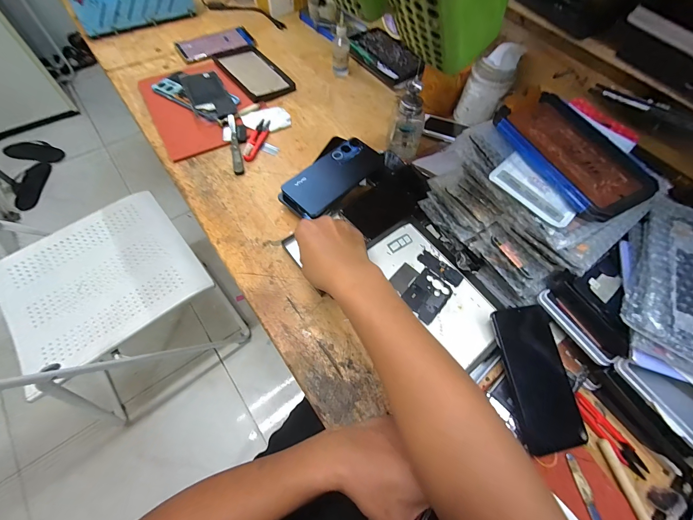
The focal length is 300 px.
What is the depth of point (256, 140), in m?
0.546
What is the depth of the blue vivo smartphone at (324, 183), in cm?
48.7
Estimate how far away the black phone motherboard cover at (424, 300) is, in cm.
39.9
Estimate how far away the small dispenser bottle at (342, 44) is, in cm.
61.8
